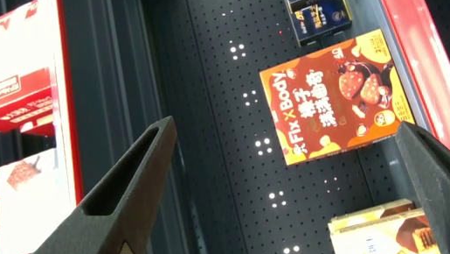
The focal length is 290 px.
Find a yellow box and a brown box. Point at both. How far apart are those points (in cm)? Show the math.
Yellow box: at (391, 250), depth ≈ 35.3 cm
Brown box: at (339, 96), depth ≈ 37.2 cm
Offset in the image plane ≈ 20.4 cm
Depth offset = 37.2 - 35.3 = 1.9 cm
Distance = √(offset in the image plane² + depth offset²) = √(20.4² + 1.9²) = 20.5 cm
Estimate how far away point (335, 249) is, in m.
0.369
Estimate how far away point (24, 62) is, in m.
0.477
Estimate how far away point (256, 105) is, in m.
0.626
